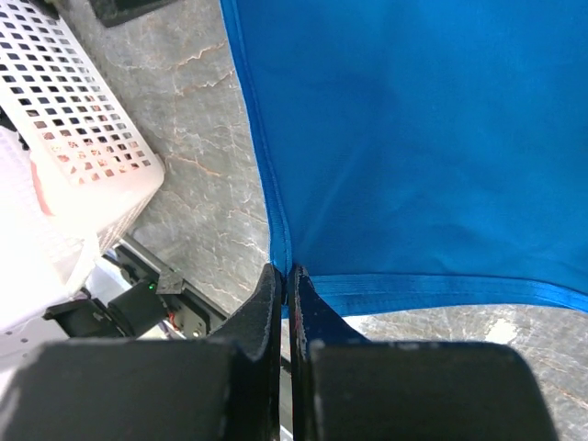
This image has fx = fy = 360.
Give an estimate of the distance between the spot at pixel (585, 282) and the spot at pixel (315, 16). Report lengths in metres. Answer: about 0.193 meters
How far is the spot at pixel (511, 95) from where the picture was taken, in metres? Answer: about 0.156 meters
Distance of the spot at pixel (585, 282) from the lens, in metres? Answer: about 0.175 meters
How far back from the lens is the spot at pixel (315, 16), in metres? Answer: about 0.192 meters
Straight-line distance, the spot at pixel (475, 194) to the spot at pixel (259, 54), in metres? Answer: about 0.146 meters
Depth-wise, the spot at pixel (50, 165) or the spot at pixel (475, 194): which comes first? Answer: the spot at pixel (475, 194)
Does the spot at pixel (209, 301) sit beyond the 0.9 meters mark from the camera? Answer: no
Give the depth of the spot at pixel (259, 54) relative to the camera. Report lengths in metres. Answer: about 0.215 meters
